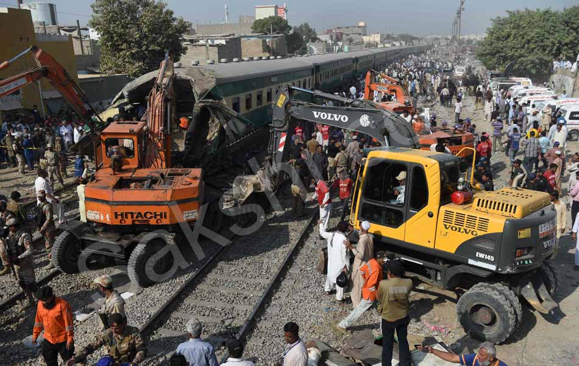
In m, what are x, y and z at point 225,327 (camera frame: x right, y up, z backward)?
(-0.96, -2.17, -6.83)

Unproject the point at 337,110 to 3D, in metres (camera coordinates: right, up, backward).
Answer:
(1.00, 1.50, -9.38)

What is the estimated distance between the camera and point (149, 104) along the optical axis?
1102cm

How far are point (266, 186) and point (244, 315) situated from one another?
419 cm

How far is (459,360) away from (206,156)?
929 centimetres

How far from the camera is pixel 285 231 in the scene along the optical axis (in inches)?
423

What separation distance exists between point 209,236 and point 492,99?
21901mm

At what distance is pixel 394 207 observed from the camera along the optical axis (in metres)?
7.07

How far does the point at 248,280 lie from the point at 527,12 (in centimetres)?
4175

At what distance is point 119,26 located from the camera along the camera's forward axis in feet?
86.1

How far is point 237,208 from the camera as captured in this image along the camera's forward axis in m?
10.6

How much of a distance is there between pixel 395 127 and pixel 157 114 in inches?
217

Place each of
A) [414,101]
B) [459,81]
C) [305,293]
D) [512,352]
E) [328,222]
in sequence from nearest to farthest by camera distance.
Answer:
1. [512,352]
2. [305,293]
3. [328,222]
4. [414,101]
5. [459,81]

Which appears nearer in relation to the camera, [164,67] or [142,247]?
[142,247]

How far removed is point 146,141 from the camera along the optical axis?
32.0 ft

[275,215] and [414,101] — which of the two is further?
[414,101]

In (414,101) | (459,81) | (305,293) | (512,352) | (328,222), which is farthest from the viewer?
(459,81)

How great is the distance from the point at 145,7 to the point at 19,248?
75.2 feet

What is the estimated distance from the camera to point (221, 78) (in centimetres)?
1377

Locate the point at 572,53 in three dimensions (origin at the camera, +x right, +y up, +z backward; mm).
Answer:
(22873, 10464, -36781)

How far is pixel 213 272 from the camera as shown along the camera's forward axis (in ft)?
28.3

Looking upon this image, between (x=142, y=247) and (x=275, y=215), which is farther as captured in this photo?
(x=275, y=215)

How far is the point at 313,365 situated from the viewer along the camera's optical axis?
551 cm
